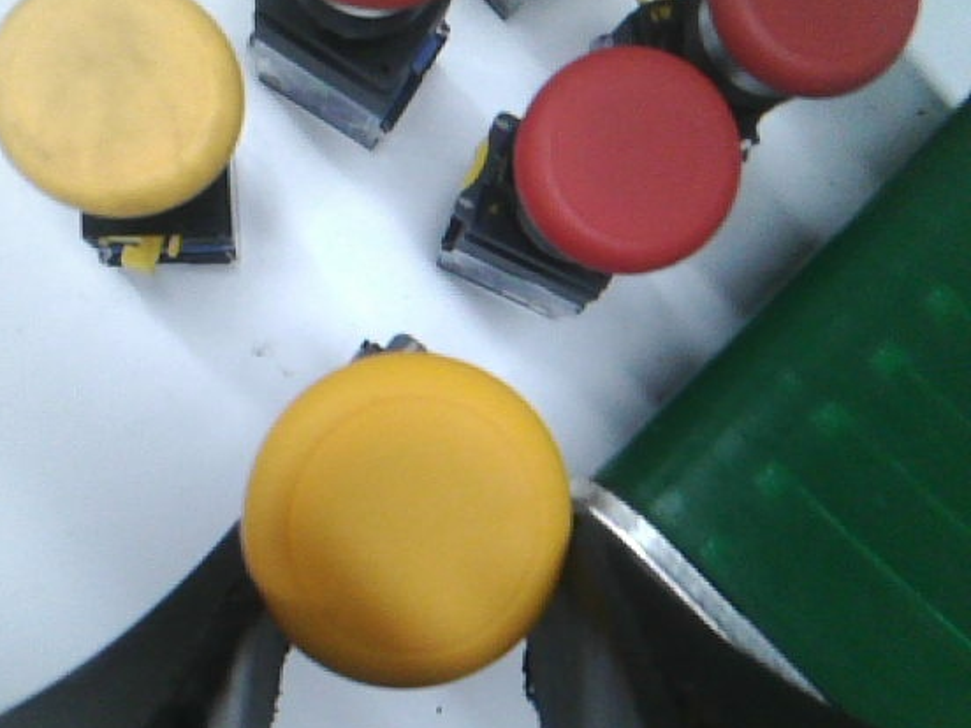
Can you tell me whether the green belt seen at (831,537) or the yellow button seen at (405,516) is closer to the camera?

yellow button

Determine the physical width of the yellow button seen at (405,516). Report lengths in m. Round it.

0.04

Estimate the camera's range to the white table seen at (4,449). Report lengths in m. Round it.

0.20

